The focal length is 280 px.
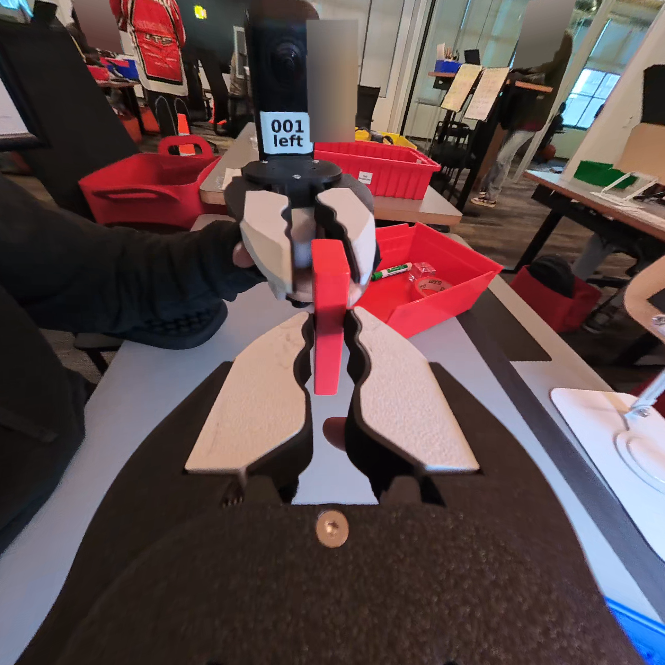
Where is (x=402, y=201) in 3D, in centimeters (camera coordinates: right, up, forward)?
(21.8, 40.9, 87.1)

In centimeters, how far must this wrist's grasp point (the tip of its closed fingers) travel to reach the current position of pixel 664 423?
57.1

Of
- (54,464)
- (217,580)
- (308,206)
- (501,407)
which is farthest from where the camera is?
(501,407)

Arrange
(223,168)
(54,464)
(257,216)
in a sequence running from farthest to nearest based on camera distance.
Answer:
(223,168) > (54,464) > (257,216)

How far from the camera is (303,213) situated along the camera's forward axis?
0.671 feet

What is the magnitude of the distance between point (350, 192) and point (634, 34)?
656.6 cm

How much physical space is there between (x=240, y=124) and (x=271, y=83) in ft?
11.37

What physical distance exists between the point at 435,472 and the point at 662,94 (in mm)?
2235

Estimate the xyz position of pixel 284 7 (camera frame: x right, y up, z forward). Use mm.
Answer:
(-26, 179, 154)

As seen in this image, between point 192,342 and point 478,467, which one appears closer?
point 478,467

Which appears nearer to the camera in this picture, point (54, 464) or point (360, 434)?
point (360, 434)

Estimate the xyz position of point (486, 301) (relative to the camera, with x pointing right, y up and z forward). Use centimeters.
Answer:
(33.4, 6.7, 60.6)

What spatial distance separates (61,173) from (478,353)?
3.581ft

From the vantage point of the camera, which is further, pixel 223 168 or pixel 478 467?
pixel 223 168

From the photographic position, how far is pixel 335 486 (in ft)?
0.97

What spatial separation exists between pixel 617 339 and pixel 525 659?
2.57 metres

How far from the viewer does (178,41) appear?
169.4 cm

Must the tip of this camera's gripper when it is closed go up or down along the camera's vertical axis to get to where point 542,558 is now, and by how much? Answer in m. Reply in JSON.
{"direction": "down", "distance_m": 0.048}

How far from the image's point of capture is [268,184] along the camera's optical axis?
19.3 cm

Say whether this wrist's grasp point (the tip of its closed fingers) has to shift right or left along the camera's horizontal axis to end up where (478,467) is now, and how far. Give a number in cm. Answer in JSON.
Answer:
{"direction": "right", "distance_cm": 3.4}

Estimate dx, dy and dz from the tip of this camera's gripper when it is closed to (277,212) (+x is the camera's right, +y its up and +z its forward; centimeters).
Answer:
(-3.2, 6.1, 1.9)

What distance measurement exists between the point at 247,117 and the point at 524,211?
3673 millimetres

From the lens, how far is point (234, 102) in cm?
269.4

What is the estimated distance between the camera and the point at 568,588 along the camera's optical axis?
45mm

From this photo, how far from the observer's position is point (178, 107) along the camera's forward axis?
1.99 metres

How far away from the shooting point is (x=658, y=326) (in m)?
0.31

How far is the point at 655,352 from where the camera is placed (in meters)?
1.73
